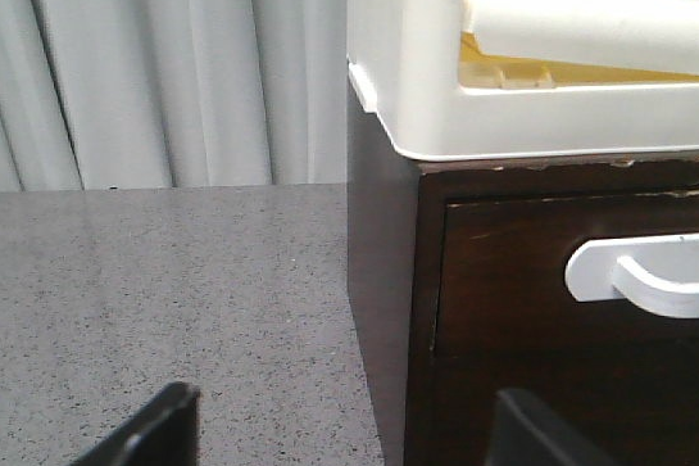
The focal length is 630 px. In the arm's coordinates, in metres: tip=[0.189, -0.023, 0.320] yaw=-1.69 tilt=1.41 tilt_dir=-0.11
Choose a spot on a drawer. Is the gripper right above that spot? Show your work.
Drawer: at (575, 307)
Where the gripper would land: below the image
Offset right in the image ≈ 0.104 m
Offset up in the image ≈ 0.152 m
Image right, in the arm's axes = (cos(yaw), sin(yaw)) = (cos(-1.69), sin(-1.69)) = (-0.119, -0.993)
Image up, in the arm's axes = (-sin(yaw), cos(yaw)) = (0.993, -0.119)
Move = offset right * image right + offset up * image up = 0.104 * (-0.119, -0.993) + 0.152 * (0.993, -0.119) = (0.139, -0.121) m
New position = tip + move = (0.189, -0.023) + (0.139, -0.121) = (0.328, -0.144) m
Distance to move = sqrt(0.139^2 + (-0.121)^2) = 0.184 m
Lined up (within 0.02 m)? 0.184 >= 0.02, so no
